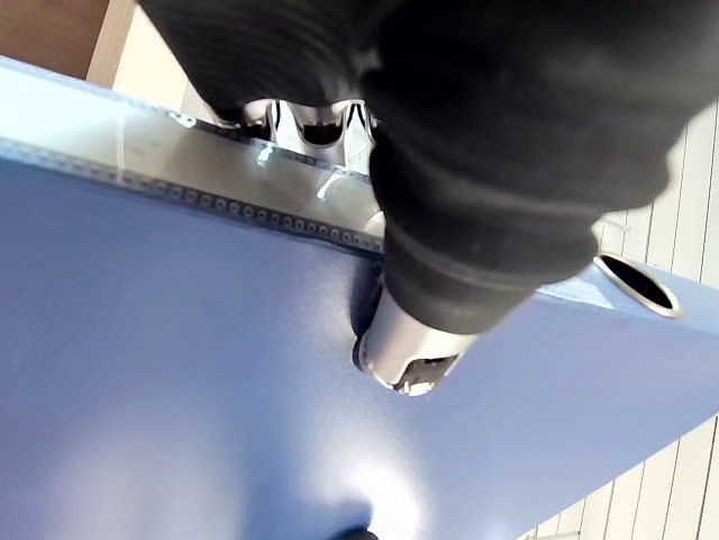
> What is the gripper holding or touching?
It is gripping a blue binder or folder by its edge.
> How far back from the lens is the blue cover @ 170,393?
11.3 cm
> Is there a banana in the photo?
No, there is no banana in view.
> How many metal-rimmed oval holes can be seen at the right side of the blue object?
There is one metal-rimmed oval hole.
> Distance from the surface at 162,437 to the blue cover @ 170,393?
2.7 cm
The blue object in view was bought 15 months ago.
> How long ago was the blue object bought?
15 months ago
